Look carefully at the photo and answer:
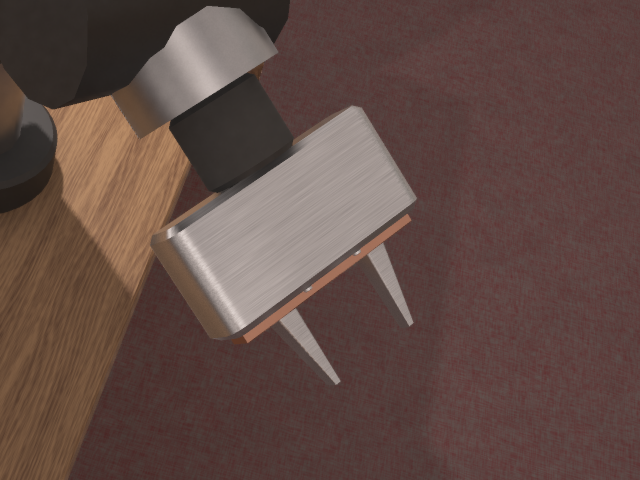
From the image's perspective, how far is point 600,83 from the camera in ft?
8.714

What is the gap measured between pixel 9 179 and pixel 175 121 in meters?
0.365

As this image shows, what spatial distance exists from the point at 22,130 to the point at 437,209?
131.2 centimetres

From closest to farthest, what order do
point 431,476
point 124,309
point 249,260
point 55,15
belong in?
point 55,15
point 249,260
point 124,309
point 431,476

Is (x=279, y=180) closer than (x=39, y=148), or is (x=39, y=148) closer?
(x=279, y=180)

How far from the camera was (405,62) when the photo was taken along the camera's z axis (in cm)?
251.0

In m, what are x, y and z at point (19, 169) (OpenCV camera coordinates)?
(-0.231, -0.054, 0.948)

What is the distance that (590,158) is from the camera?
2.452 m

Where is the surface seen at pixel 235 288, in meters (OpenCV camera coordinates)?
(-0.041, 0.024, 0.599)

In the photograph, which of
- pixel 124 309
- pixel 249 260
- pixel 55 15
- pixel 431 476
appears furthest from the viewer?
pixel 431 476

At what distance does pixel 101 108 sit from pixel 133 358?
2.536ft

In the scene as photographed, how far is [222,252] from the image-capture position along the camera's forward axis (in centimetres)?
59.8

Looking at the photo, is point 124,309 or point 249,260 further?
point 124,309

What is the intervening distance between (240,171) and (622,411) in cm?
150.8

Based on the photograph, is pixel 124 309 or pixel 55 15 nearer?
pixel 55 15

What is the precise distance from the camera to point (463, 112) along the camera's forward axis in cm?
244.4

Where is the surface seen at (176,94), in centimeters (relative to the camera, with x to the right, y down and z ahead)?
(-6.8, -6.9, 58.5)

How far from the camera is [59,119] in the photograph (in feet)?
3.455

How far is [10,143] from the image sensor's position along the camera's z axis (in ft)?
3.136

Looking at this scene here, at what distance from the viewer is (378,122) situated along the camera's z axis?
7.694 feet

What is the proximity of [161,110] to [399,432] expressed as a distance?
4.270ft

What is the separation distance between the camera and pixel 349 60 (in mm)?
2462

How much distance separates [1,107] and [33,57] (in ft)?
1.108
